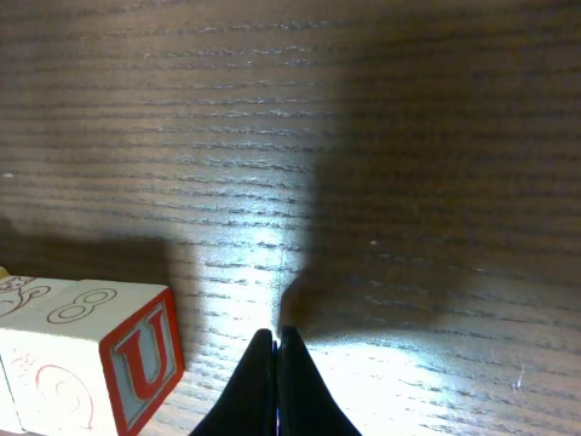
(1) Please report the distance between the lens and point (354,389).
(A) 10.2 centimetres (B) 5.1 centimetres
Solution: (A) 10.2 centimetres
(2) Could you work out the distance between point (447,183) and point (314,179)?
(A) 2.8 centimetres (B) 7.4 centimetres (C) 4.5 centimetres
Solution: (A) 2.8 centimetres
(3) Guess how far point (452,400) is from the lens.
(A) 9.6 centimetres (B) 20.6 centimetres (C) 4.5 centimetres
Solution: (A) 9.6 centimetres
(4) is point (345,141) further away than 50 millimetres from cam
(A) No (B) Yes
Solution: (B) Yes
